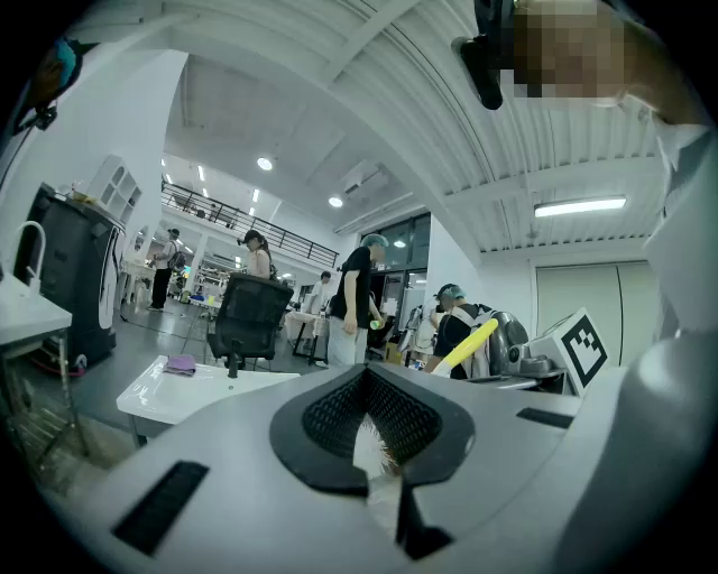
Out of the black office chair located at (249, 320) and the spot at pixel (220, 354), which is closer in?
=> Closer: the spot at pixel (220, 354)
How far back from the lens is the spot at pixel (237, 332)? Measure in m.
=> 1.021 m, roughly.
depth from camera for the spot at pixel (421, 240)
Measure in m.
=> I'd estimate 4.934 m.
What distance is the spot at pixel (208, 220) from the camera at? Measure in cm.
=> 406.0 cm or so.
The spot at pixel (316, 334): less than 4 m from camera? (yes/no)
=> yes
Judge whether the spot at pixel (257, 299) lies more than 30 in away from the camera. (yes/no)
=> yes
